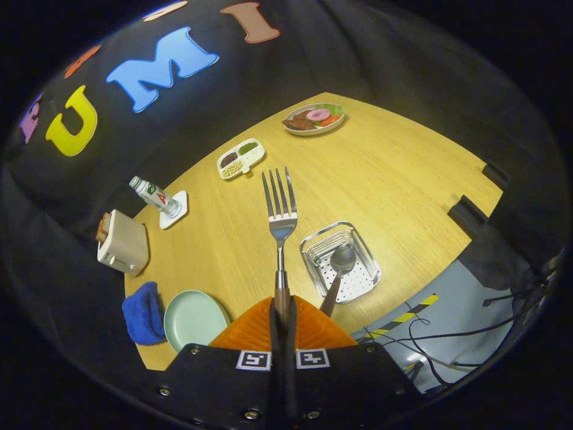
The table near (404, 168) is further than the surface at (325, 264) by how much?
Just about 5.1 cm.
Which has the larger depth value, the surface at (267, 159) or the holder near (362, 281)?
The surface at (267, 159) is further away.
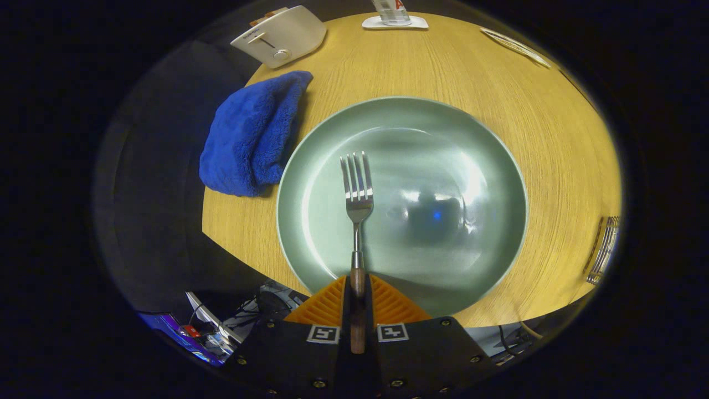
The surface at (254, 247) is further than the plate near (310, 166) by how much?
Just about 4.8 cm.
Which has the larger depth value, the blue towel near (252, 136) or the surface at (496, 162)?
The blue towel near (252, 136) is further away.
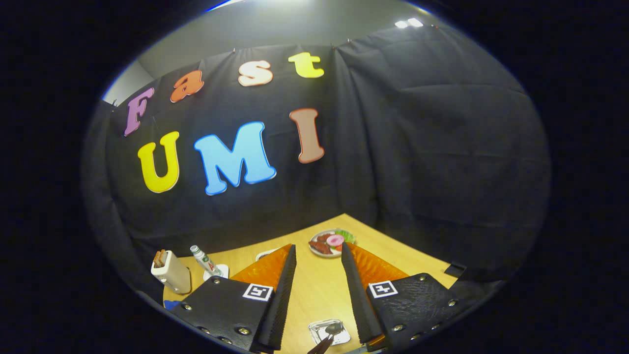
The surface at (294, 74) is further than the wooden table near (319, 290) by how much?
Just about 31.0 cm.
Which has the larger depth value, the small bottle near (204, 259) or the surface at (332, 207)?
The surface at (332, 207) is further away.
